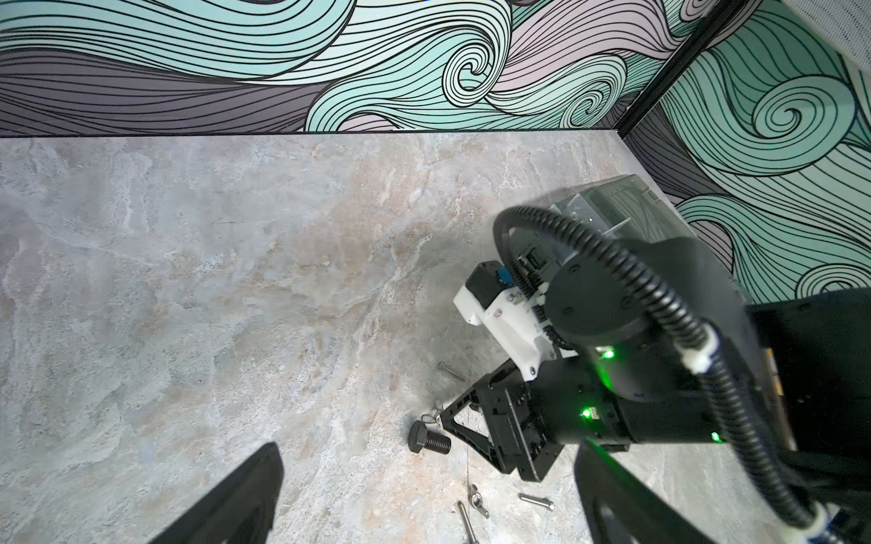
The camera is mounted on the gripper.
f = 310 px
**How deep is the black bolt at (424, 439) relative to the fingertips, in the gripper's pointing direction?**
0.134 meters

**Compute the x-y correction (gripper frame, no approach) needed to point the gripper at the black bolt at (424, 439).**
0.005 meters left, 0.174 meters down

